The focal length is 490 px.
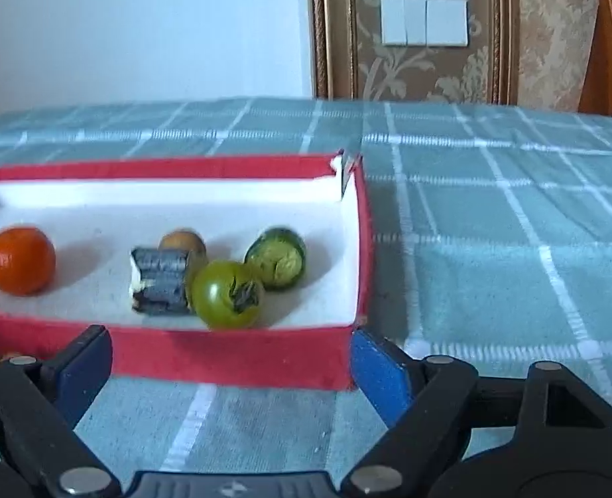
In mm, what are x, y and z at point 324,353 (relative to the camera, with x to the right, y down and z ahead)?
(8, 40, 186)

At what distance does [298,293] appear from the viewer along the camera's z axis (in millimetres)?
257

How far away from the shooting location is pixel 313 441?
176 mm

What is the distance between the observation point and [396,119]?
21.94 inches

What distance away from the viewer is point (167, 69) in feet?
2.861

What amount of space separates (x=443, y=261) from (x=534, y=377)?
20.4cm

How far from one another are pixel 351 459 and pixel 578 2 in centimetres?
111.7

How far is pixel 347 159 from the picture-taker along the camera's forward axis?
1.119 ft

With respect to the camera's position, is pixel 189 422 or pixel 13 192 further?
pixel 13 192

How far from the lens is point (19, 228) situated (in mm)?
249

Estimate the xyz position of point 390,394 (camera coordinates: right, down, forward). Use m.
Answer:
(0.019, 0.032, 0.106)

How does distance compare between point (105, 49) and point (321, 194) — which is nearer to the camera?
point (321, 194)

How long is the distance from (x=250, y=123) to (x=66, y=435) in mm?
514

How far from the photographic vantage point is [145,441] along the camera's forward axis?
17.3 centimetres

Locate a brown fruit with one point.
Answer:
(182, 243)

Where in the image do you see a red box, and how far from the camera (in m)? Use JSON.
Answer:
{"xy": [237, 360], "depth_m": 0.190}

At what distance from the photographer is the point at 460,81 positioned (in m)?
0.881

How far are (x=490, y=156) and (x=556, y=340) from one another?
0.263m

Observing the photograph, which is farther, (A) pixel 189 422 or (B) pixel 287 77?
(B) pixel 287 77
